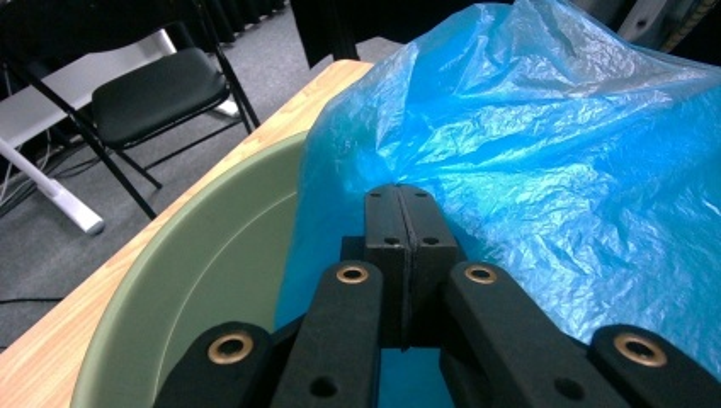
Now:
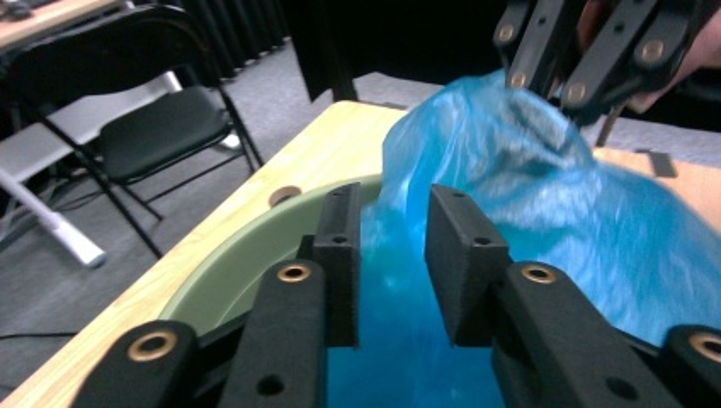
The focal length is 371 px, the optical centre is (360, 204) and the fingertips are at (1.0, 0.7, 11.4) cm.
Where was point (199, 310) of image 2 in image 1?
[176, 263]
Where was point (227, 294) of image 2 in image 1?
[208, 244]
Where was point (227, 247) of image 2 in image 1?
[199, 200]
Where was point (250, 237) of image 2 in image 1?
[224, 189]
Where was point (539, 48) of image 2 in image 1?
out of view
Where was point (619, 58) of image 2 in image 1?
out of view
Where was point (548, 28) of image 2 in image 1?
out of view
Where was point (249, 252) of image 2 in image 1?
[226, 205]
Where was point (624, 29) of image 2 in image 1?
out of view
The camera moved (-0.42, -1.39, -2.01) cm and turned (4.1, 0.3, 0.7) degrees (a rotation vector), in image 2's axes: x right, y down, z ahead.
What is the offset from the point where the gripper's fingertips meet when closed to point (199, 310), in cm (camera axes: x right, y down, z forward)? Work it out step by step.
Match in image 1: (176, 263)
Lens distortion: small
With the camera's turn undone = (176, 263) rotated by (-4.1, -0.3, -0.7) degrees = (172, 293)
Disparity in x = 172 - 199 = -27 px
Pixels from centre = 172 - 360 = -188 px
Depth = (focal length * move right - pixels from centre * move ahead) / disparity = (371 * (-0.42) - (-188) * (-2.01)) / (-27) = (-155.82 - 377.88) / (-27) = -533.7 / (-27) = 19.8 cm
Right of the camera = (x - centre x) * depth / focal length = (199 - 360) * 19.8 / 371 = -8.6 cm
Down from the camera = (y - centre y) * depth / focal length = (310 - 204) * 19.8 / 371 = 5.7 cm
From the fingertips = (right, down, depth) - fingertips = (-8.6, 5.7, 19.8) - (1.0, 0.7, 11.4) = (-9.6, 5.0, 8.4) cm
Would the fingertips close on that exact spot? no
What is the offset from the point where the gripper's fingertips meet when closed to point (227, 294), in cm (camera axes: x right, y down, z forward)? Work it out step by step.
Match in image 1: (208, 244)
Lens distortion: small
With the camera's turn undone = (208, 244) rotated by (-4.1, -0.3, -0.7) degrees = (205, 273)
Disparity in x = 205 - 227 = -22 px
Pixels from centre = 205 - 360 = -155 px
Depth = (focal length * move right - pixels from centre * move ahead) / disparity = (371 * (-0.42) - (-155) * (-2.01)) / (-22) = (-155.82 - 311.55) / (-22) = -467.37 / (-22) = 21.2 cm
Right of the camera = (x - centre x) * depth / focal length = (227 - 360) * 21.2 / 371 = -7.6 cm
Down from the camera = (y - centre y) * depth / focal length = (294 - 204) * 21.2 / 371 = 5.1 cm
From the fingertips = (right, down, depth) - fingertips = (-7.6, 5.1, 21.2) - (1.0, 0.7, 11.4) = (-8.6, 4.4, 9.8) cm
Would the fingertips close on that exact spot? no
